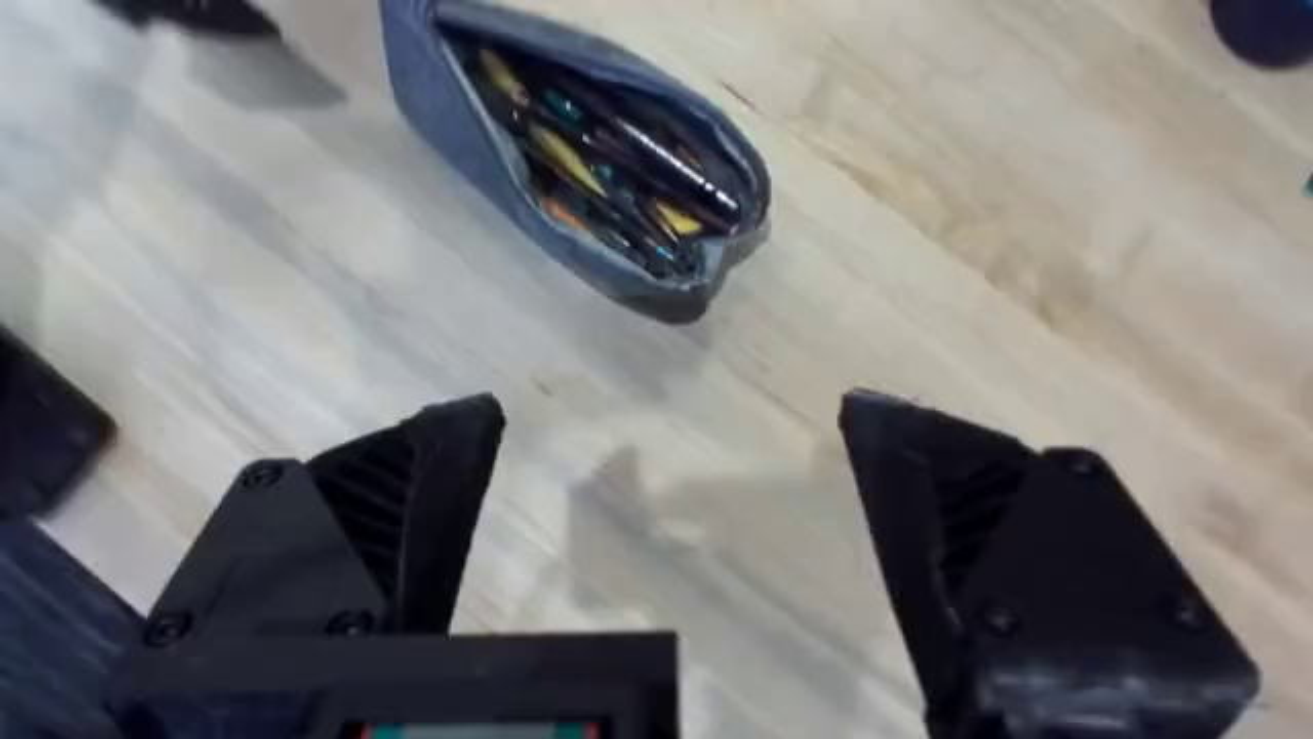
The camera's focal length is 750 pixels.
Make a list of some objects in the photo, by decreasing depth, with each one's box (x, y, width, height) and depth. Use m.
black plastic object: [0, 328, 113, 191]; 0.422 m
pen: [554, 74, 187, 150]; 0.403 m
blue pencil case: [382, 0, 389, 322]; 0.360 m

